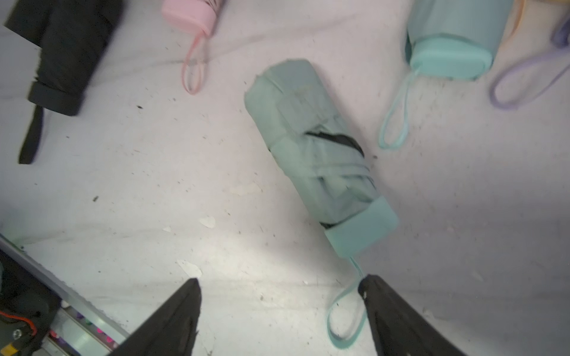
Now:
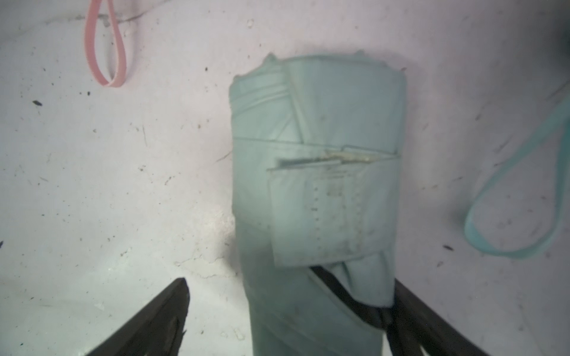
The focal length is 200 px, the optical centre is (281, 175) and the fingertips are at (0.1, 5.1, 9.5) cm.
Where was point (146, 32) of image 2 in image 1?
[212, 67]
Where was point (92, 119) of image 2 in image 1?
[175, 112]
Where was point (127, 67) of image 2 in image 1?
[201, 84]
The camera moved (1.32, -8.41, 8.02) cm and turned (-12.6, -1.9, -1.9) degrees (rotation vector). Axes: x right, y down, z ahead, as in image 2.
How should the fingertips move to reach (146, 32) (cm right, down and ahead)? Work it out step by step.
In image 1: (212, 67)
Lens distortion: small
Corrected for the turn = (212, 67) rotated by (12.6, 1.9, 1.9) degrees = (214, 1)
Shift in x = 214 − 146 = 68 px
Pixels from centre = 214 − 281 = -67 px
Depth = (focal length × move right − pixels from centre × move ahead) / shift = (200 × 1.32 − (-67) × 8.02) / 68 = (264 − (-537.34)) / 68 = 801.34 / 68 = 11.8 cm
Right of the camera ≈ -8.0 cm
Down from the camera ≈ -7.9 cm
From the fingertips = (right, down, depth) − fingertips = (-8.0, -7.9, 11.8) − (0.1, 5.1, 9.5) = (-8.1, -13.0, 2.3) cm
Would closing now pinch that exact spot? no
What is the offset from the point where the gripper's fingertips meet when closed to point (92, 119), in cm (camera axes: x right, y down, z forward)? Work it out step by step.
In image 1: (175, 112)
Lens distortion: small
Corrected for the turn = (175, 112) rotated by (12.6, 1.9, 1.9) degrees = (176, 57)
Shift in x = 176 − 92 = 84 px
Pixels from centre = 176 − 281 = -105 px
Depth = (focal length × move right − pixels from centre × move ahead) / shift = (200 × 1.32 − (-105) × 8.02) / 84 = (264 − (-842.1)) / 84 = 1106.1 / 84 = 13.2 cm
Right of the camera ≈ -12.5 cm
Down from the camera ≈ -3.5 cm
From the fingertips = (right, down, depth) − fingertips = (-12.5, -3.5, 13.2) − (0.1, 5.1, 9.5) = (-12.6, -8.6, 3.7) cm
Would closing now pinch that exact spot? no
